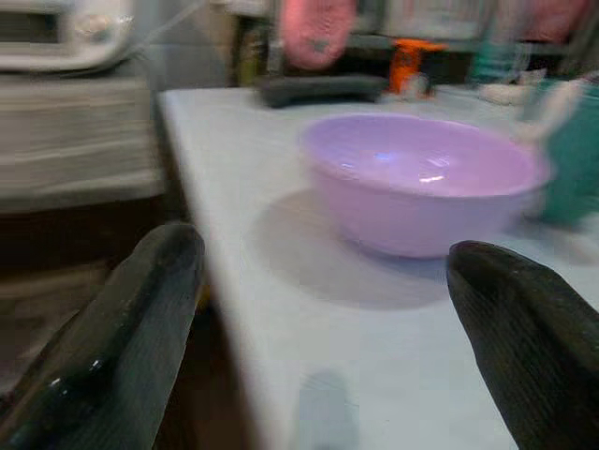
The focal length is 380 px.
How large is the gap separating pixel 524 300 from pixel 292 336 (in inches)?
5.47

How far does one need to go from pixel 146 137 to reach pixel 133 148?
0.03 meters

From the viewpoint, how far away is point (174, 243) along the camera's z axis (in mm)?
84

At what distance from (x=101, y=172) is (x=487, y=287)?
342 mm

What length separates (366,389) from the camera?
0.17 m

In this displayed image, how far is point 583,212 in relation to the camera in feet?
0.88

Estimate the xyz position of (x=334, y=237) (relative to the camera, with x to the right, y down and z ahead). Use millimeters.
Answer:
(22, 7, 270)

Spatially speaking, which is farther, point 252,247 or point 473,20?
point 473,20

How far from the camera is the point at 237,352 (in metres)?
0.20

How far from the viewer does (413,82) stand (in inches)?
24.01

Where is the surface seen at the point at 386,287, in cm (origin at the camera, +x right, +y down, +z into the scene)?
(4.9, 3.6, 22.8)

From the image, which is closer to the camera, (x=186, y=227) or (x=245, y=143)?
(x=186, y=227)

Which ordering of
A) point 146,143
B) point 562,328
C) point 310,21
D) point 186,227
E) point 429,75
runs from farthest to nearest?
point 429,75, point 310,21, point 146,143, point 186,227, point 562,328

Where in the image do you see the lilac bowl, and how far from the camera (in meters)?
[420,178], 0.288 meters

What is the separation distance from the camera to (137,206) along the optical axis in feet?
1.10

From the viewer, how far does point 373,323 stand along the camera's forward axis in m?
0.20

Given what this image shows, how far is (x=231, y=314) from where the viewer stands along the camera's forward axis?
21.2 centimetres

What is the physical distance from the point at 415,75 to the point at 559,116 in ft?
1.32
